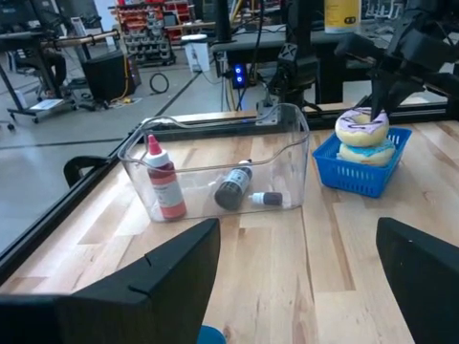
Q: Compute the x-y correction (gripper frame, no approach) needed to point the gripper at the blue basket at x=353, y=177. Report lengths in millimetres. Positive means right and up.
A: (105, -100)
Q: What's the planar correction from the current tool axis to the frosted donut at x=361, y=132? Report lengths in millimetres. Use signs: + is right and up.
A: (117, -38)
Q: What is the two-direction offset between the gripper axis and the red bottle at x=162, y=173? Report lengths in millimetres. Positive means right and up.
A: (-154, -79)
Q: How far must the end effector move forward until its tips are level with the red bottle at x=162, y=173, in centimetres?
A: 28.0
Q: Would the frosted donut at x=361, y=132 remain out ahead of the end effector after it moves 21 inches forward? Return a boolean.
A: False
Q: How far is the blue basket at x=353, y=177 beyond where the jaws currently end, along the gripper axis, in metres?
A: 0.322
